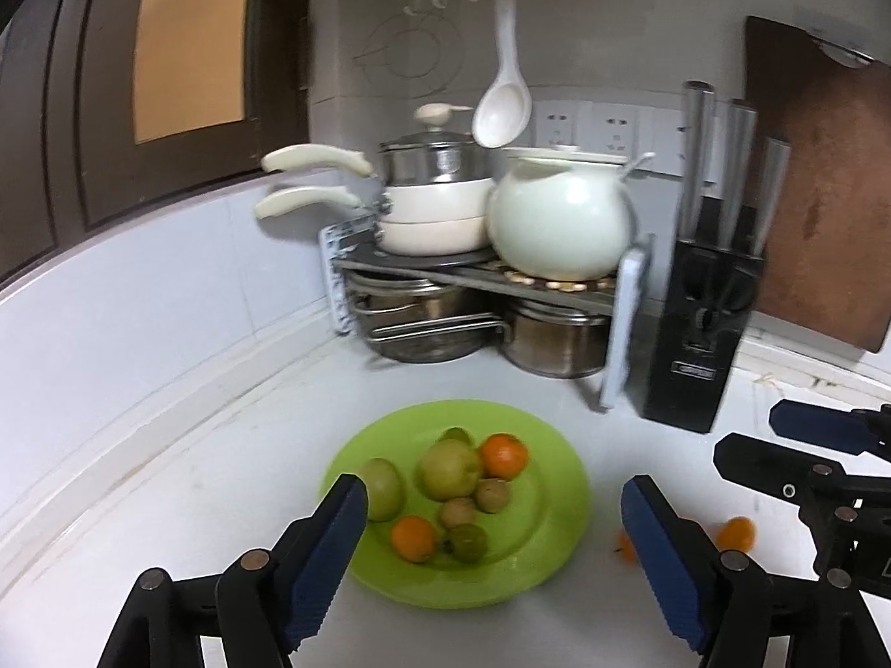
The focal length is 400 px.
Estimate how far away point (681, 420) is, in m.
0.390
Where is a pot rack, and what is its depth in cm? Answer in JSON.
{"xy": [472, 271], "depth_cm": 42.2}
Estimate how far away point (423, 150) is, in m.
0.406
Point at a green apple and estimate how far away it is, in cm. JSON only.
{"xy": [452, 469], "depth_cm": 29.6}
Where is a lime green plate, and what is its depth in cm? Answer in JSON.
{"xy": [538, 557], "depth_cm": 25.8}
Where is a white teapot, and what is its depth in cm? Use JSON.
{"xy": [561, 218], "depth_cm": 33.4}
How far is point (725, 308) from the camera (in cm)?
30.9
